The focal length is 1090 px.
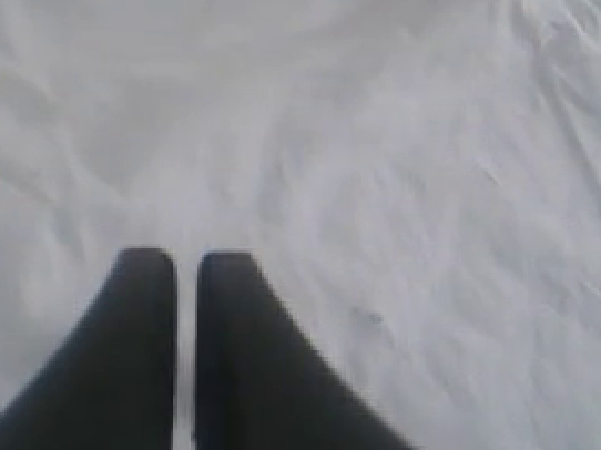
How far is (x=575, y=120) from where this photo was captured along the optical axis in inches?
20.27

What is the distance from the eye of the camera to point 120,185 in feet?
1.26

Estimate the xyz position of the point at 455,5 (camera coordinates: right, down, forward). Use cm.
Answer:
(7.1, -10.0, 49.8)

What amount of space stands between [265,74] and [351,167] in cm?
5.1

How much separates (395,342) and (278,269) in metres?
0.05

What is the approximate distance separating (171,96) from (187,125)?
0.042 feet

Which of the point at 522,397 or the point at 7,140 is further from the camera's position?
the point at 522,397

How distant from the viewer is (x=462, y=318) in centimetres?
44.6

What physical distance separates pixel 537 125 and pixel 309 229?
13.9 centimetres

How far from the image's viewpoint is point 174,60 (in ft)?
1.36

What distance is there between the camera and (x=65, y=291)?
1.181 feet

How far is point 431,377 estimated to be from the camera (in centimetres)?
42.9

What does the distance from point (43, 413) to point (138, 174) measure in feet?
0.99

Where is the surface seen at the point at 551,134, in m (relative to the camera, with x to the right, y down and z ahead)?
(0.113, -0.042, 0.505)

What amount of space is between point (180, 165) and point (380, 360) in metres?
0.10

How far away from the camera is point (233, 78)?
0.43m

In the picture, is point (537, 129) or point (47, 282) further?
point (537, 129)

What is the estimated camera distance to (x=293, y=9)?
45.6 cm

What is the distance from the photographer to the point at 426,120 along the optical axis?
47.1cm

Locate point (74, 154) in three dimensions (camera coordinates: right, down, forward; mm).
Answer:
(-79, -24, 379)
